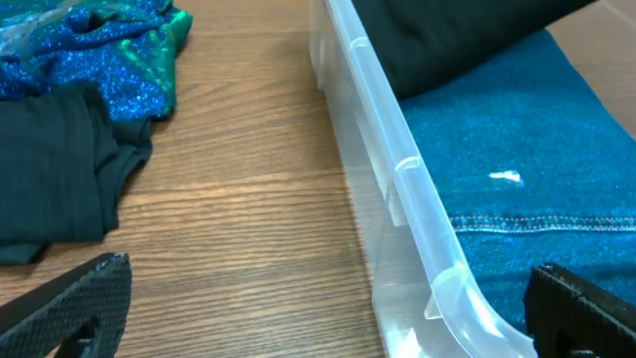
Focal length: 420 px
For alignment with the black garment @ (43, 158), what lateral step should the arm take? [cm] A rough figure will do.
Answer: 18cm to the left or so.
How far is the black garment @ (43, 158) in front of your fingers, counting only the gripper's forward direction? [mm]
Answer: Around 153mm to go.
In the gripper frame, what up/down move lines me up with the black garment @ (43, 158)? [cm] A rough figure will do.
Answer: Shift 6cm down.
